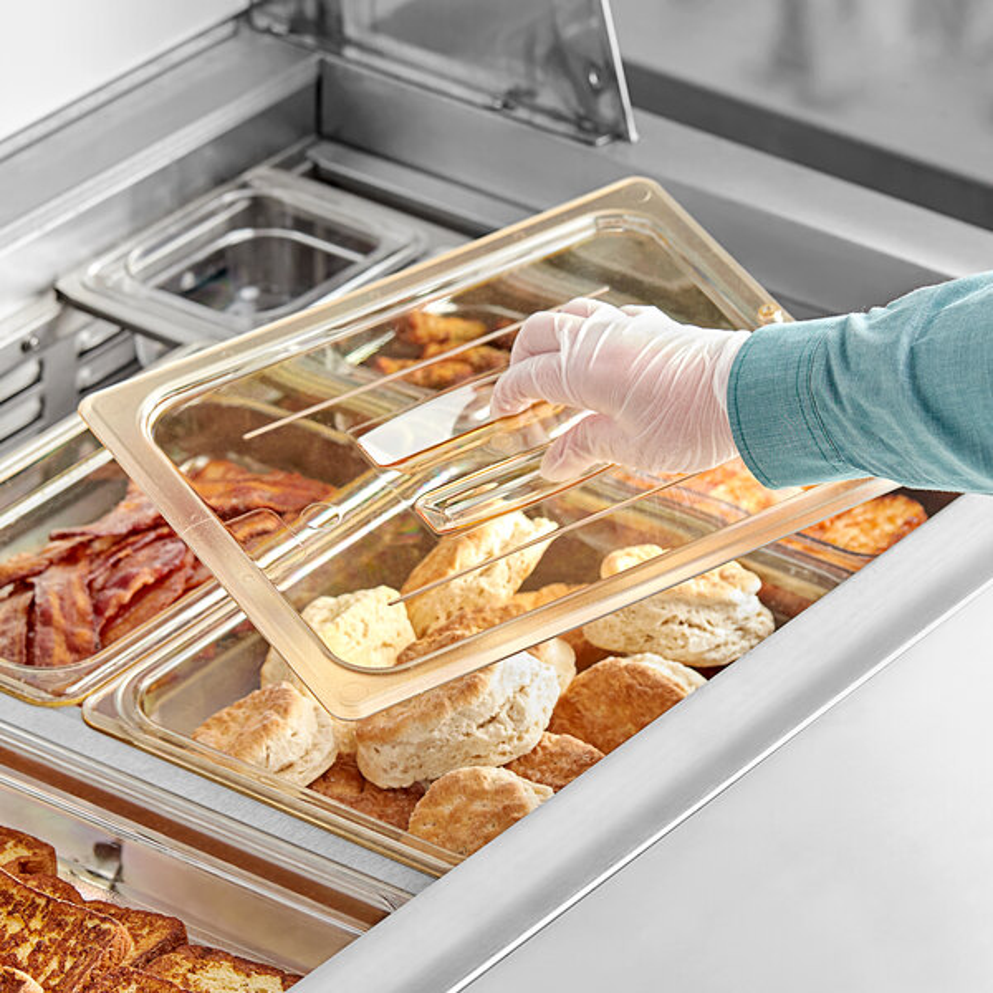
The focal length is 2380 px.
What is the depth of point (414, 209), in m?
1.631
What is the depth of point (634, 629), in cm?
127.5
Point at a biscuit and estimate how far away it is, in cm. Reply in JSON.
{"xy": [459, 724], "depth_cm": 120.1}
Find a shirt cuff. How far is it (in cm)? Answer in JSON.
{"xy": [783, 406], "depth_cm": 114.2}
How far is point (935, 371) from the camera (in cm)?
107.6
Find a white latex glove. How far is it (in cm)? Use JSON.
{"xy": [624, 386], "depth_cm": 121.3}
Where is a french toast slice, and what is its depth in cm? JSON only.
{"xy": [219, 972], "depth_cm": 113.7}
